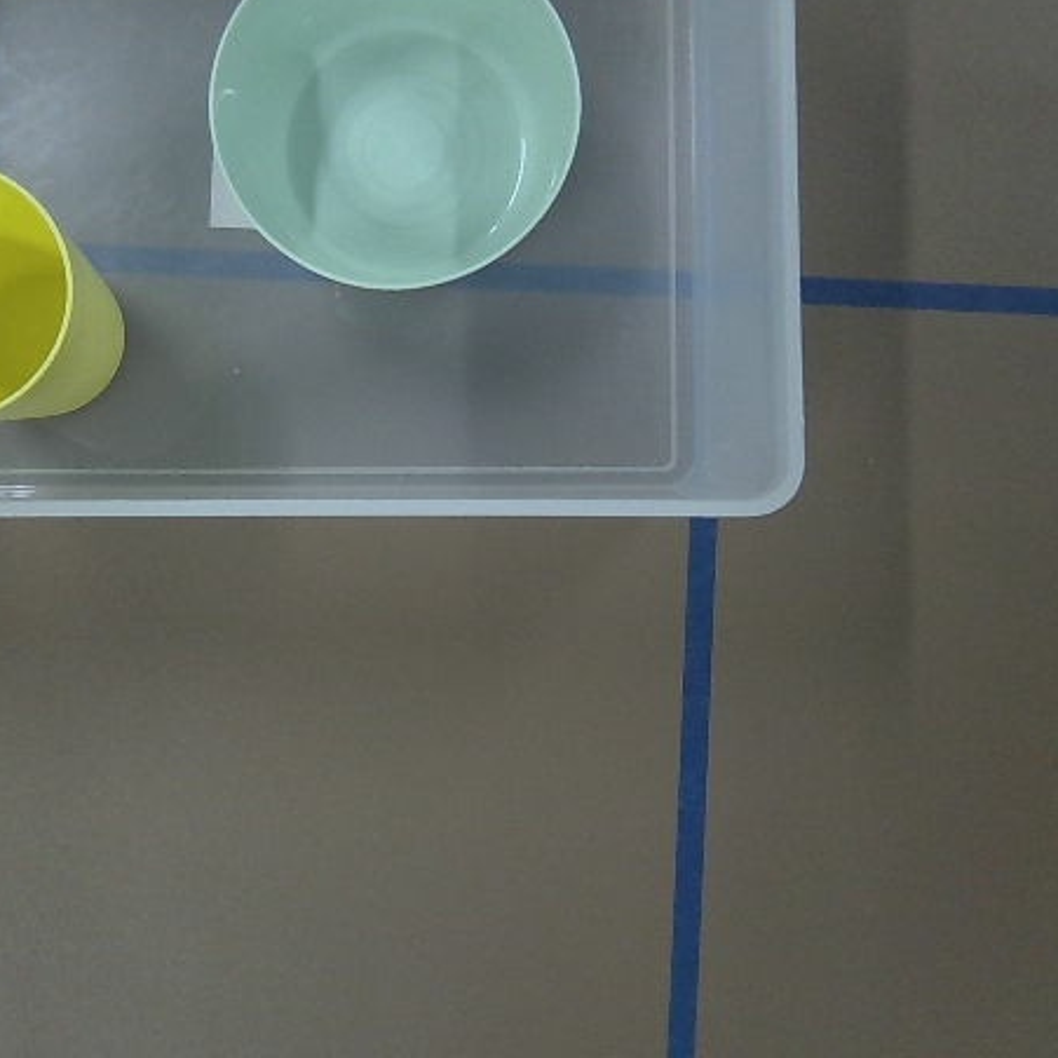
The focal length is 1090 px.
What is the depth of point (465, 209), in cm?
39.2
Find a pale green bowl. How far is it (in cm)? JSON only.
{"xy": [397, 90], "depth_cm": 39.3}
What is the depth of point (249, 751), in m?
0.390
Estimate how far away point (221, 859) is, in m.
0.389
